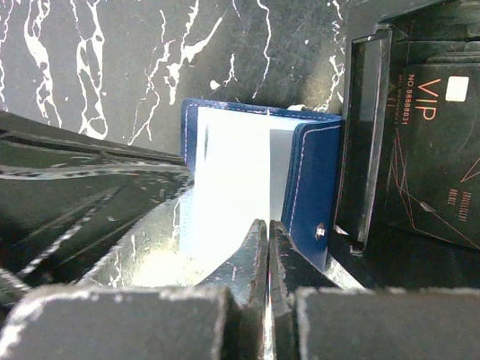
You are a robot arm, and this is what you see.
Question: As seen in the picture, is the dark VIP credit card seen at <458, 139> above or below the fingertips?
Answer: above

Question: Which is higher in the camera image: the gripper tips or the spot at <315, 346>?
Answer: the gripper tips

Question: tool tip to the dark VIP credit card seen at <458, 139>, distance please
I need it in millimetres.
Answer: 101 millimetres

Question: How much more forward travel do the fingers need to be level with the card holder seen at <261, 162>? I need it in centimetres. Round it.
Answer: 4 centimetres

